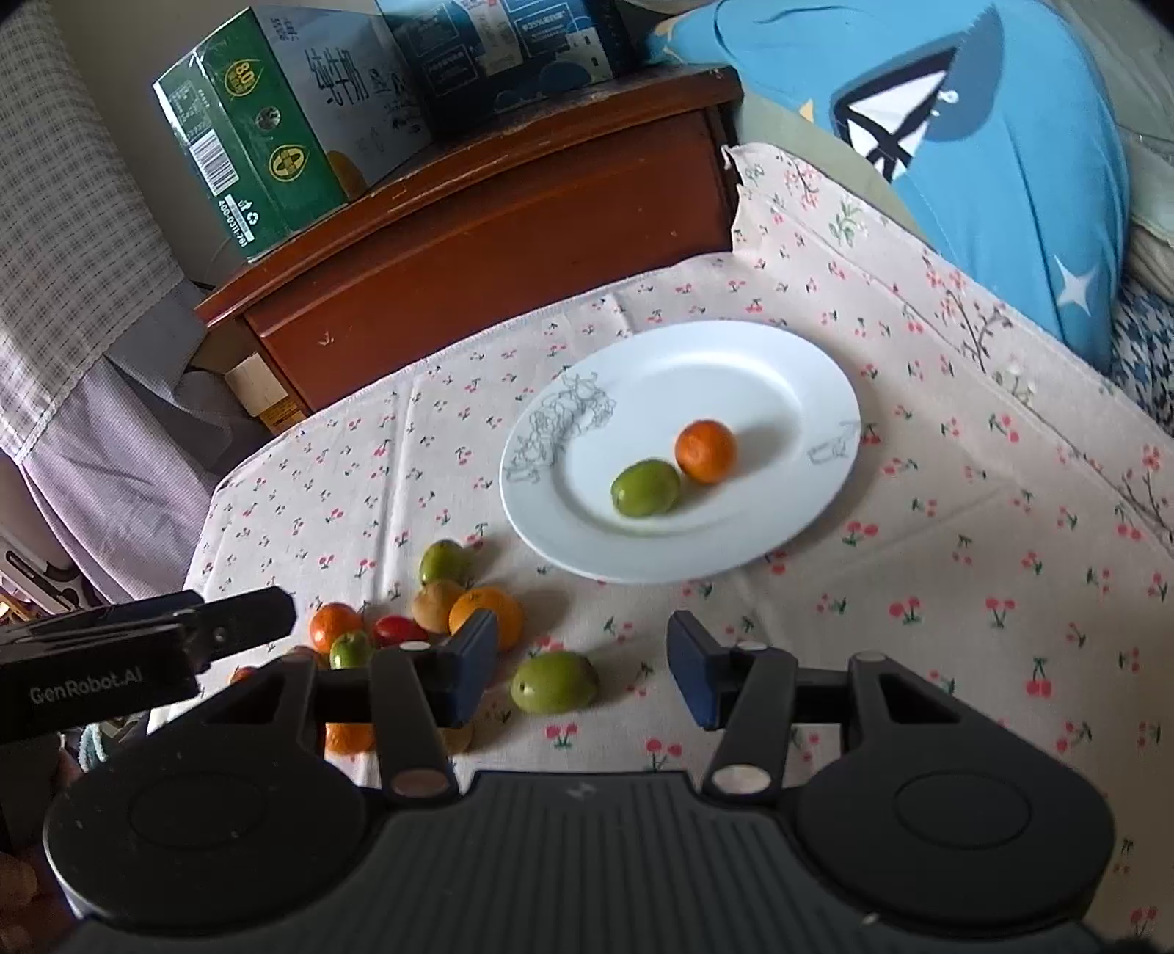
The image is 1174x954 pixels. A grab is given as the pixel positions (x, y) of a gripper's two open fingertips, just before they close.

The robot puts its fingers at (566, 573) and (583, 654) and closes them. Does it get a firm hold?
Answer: No

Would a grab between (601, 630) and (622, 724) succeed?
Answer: No

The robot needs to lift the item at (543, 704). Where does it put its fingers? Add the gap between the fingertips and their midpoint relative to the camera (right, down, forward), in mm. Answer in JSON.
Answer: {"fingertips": [[555, 642], [566, 746]], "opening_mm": 49, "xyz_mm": [-8, 83, 219]}

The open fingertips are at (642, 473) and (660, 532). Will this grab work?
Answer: Yes

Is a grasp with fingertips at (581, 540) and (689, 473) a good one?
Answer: No

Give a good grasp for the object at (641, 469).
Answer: [[625, 463], [649, 556]]

